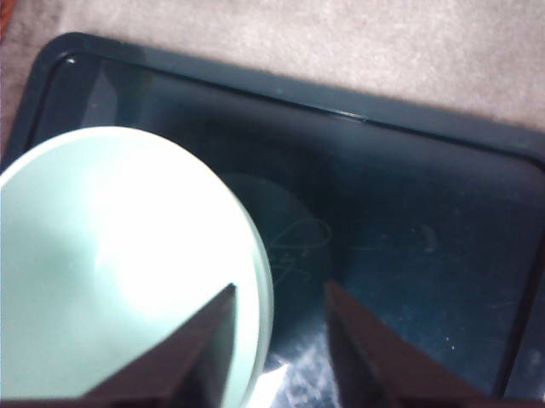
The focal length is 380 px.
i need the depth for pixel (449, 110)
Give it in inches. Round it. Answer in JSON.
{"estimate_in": 6}
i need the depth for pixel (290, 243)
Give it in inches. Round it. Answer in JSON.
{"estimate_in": 7}
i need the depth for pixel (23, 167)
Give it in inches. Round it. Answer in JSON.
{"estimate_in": 5}
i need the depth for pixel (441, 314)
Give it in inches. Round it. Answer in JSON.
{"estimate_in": 6}
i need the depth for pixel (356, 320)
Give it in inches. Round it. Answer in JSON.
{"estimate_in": 4}
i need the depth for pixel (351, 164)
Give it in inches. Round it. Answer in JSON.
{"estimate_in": 6}
